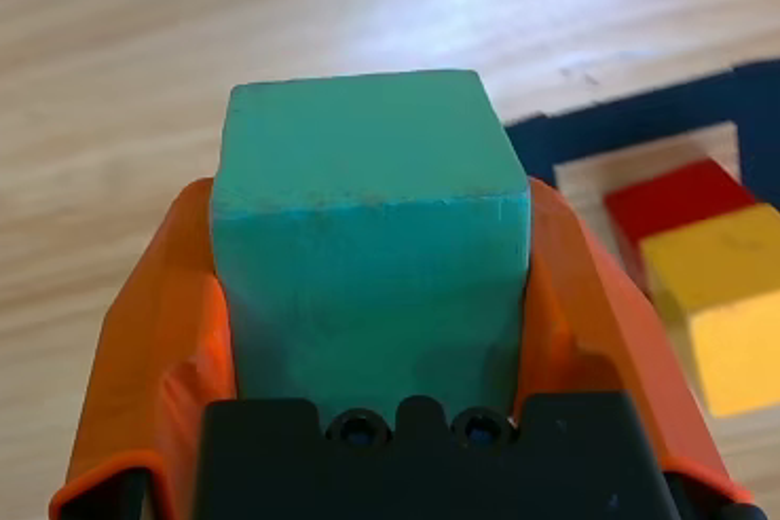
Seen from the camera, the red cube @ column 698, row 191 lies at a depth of 27.5 cm.
